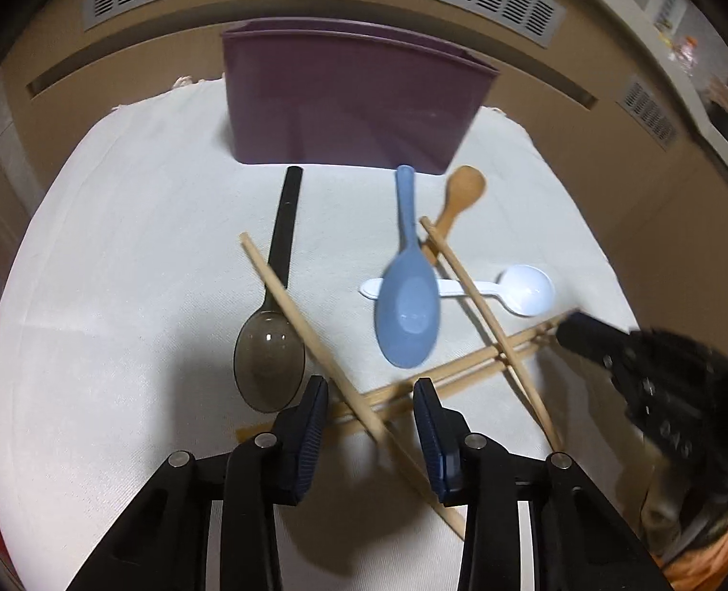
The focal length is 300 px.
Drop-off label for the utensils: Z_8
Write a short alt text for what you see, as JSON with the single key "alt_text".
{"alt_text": "Robot gripper above a table with scattered spoons and chopsticks in front of an upright container"}
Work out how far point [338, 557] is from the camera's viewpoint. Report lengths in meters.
approximately 0.091 metres
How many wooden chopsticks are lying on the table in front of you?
Four chopsticks
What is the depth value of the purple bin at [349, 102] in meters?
approximately 0.165 metres
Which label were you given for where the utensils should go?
The label for where the utensils should go is Z_8.
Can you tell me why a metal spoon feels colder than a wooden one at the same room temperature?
Metal conducts heat away from the skin faster than wood does, so it feels colder.
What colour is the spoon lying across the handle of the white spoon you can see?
Blue
